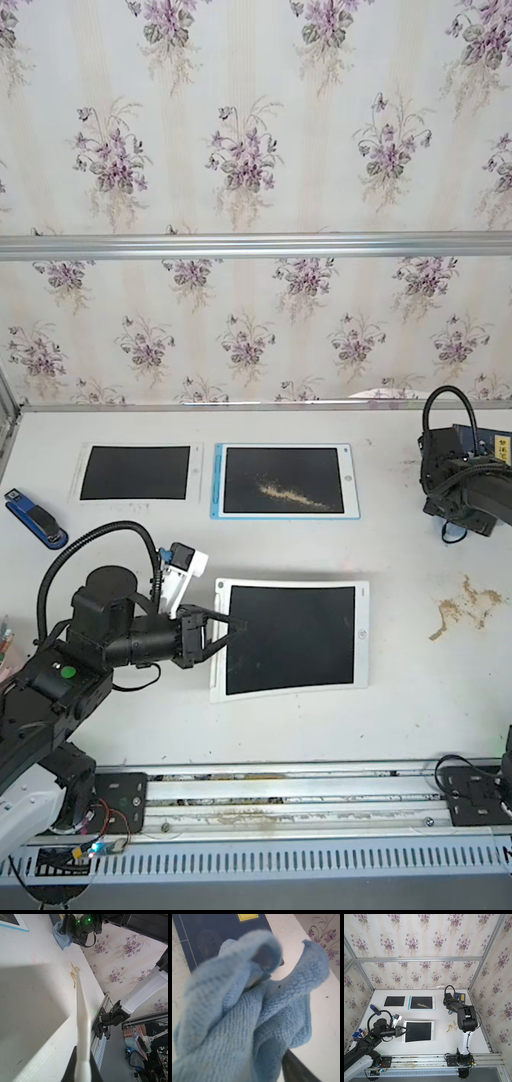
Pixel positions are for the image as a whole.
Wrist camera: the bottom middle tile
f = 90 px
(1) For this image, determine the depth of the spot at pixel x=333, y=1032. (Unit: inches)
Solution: about 7.3 in
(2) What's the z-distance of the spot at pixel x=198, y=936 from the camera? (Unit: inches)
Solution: about 4.5 in
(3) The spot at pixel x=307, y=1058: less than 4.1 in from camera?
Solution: nope
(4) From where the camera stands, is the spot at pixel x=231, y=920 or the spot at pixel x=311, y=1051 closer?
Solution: the spot at pixel x=231, y=920
